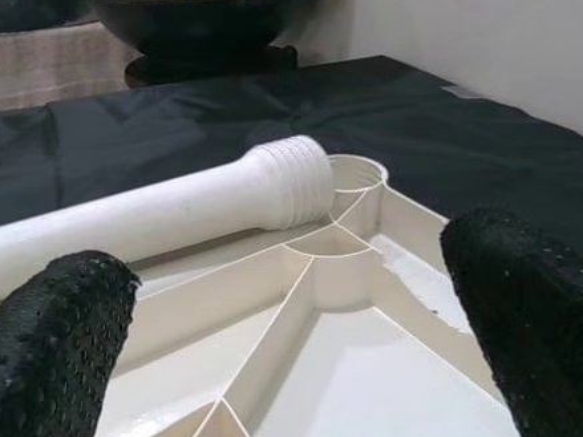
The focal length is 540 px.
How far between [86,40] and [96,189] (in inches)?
28.67

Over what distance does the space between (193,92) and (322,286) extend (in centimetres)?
40.0

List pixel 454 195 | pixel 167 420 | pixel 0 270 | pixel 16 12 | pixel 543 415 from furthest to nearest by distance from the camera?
pixel 16 12
pixel 454 195
pixel 0 270
pixel 167 420
pixel 543 415

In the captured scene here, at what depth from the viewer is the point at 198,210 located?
27.7cm

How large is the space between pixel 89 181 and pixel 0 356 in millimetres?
379

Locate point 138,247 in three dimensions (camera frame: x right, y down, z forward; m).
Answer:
(-0.078, 0.015, 0.273)

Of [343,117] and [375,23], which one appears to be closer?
[343,117]

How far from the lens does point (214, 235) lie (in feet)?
0.951

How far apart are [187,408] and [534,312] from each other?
0.177m

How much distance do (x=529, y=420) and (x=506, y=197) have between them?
1.097 ft

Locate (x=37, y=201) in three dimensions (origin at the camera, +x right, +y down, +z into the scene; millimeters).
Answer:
(-189, -13, 391)

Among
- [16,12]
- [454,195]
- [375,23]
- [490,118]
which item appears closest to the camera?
[454,195]

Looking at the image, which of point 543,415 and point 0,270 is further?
point 0,270

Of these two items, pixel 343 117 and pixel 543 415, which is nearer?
pixel 543 415

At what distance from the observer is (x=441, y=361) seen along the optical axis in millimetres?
250

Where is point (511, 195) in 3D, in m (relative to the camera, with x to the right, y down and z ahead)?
(0.157, -0.016, 0.392)

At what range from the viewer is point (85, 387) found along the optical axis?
7.9 centimetres

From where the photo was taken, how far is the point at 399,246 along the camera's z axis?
336mm

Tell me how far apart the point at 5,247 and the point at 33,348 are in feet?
0.742

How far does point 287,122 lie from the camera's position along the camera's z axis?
522 mm

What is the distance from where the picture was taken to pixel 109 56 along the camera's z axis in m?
1.041

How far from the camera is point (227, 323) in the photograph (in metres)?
0.274

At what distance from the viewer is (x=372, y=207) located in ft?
1.114
